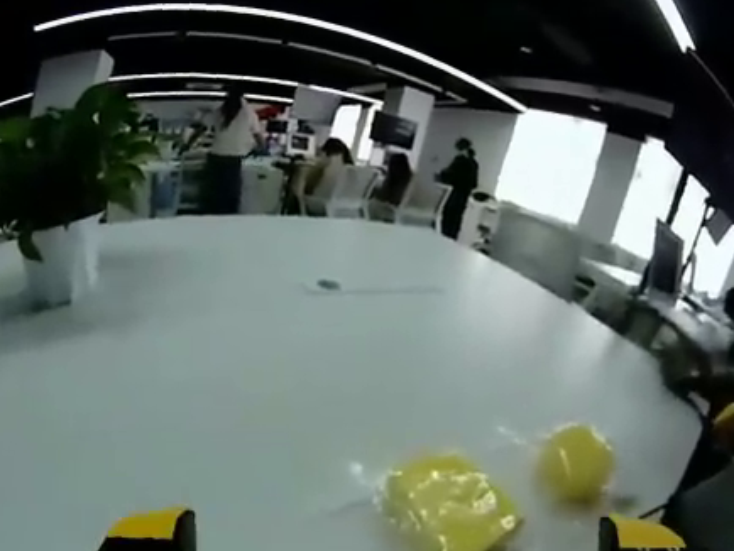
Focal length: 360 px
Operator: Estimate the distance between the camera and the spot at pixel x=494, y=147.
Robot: 564 cm.
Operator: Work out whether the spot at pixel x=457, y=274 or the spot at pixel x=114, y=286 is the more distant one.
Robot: The spot at pixel x=457, y=274.
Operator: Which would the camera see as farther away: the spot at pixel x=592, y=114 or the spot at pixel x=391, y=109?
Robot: The spot at pixel x=391, y=109.
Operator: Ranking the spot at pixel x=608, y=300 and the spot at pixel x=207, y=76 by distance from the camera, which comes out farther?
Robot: The spot at pixel x=207, y=76.
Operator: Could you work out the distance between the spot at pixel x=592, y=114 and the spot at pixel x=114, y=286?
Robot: 576 cm.
